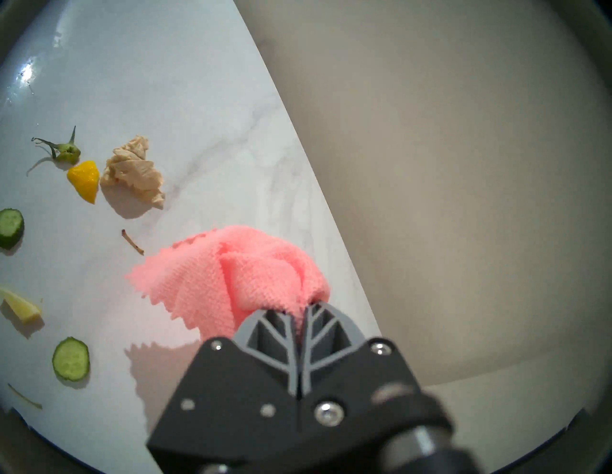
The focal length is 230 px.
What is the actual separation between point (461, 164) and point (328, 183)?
1.539 ft

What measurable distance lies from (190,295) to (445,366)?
3.959ft

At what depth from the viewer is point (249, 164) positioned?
43.1 centimetres

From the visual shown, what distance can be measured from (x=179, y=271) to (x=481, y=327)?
44.31 inches

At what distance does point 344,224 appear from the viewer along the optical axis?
0.919 m

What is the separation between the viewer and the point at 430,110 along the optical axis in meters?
0.711

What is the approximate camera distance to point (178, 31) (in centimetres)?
36.1

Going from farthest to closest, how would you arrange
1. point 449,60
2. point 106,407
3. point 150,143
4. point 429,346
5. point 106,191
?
1. point 429,346
2. point 449,60
3. point 150,143
4. point 106,191
5. point 106,407

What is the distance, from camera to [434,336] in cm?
91.0

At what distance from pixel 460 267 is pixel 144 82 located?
1.021 m

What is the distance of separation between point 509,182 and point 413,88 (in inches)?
17.83

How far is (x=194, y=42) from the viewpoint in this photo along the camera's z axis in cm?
39.9

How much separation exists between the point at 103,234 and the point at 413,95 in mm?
895

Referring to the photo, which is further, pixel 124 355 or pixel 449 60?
pixel 449 60

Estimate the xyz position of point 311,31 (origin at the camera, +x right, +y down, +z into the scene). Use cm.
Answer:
(3.5, -75.4, 76.6)

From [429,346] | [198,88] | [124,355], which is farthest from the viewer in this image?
[429,346]

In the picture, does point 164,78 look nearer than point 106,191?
No

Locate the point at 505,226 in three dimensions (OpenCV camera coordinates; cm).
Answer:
(71.2, -2.7, 71.8)

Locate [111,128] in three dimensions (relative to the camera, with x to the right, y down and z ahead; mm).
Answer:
(-201, -110, 210)

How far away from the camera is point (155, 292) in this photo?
118 millimetres

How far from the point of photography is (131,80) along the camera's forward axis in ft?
0.806

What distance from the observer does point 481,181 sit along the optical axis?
2.339ft

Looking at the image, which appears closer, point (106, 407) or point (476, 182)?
point (106, 407)
